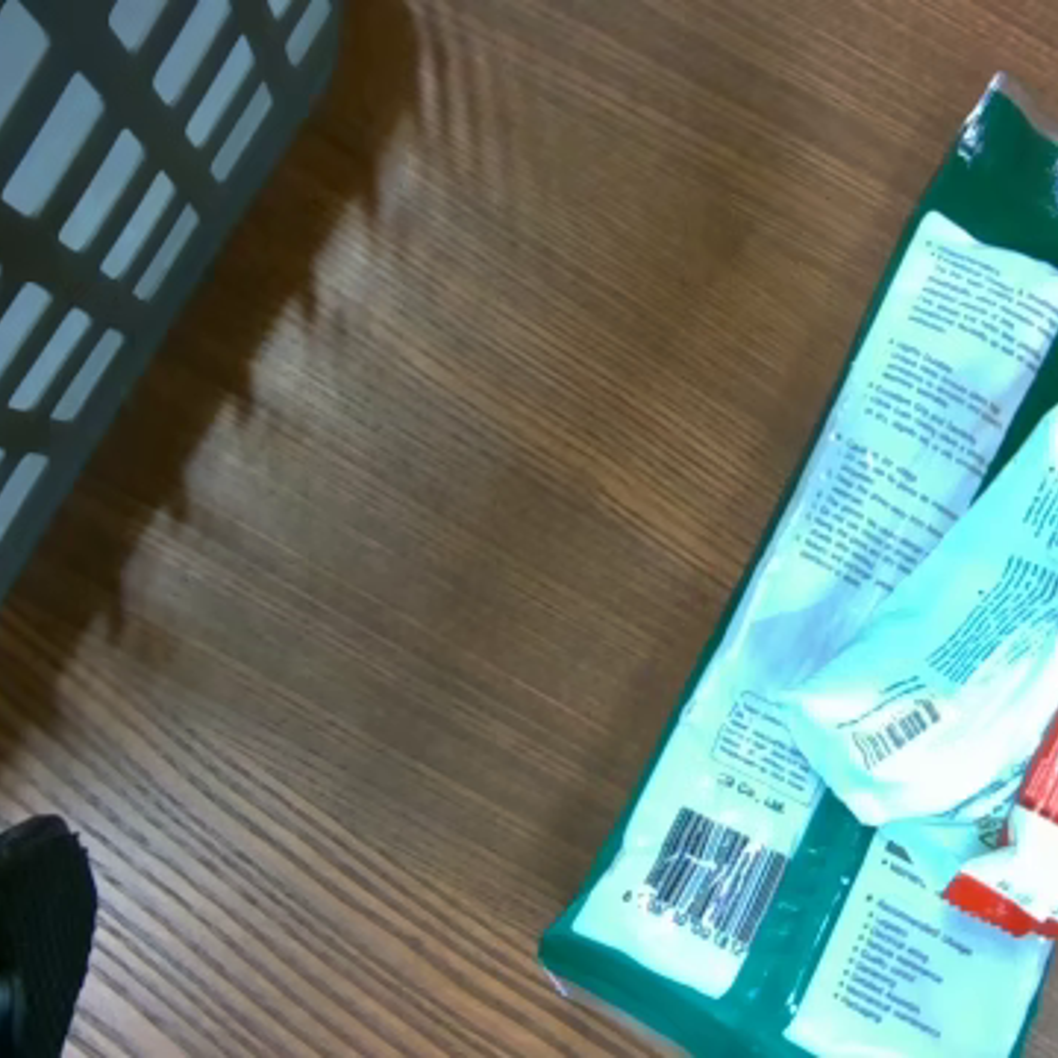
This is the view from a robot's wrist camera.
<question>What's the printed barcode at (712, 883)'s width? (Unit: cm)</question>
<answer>3.5</answer>
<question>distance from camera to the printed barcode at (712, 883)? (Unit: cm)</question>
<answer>27.1</answer>
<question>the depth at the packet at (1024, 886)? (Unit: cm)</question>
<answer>24.1</answer>
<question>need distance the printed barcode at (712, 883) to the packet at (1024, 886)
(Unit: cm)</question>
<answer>8.2</answer>
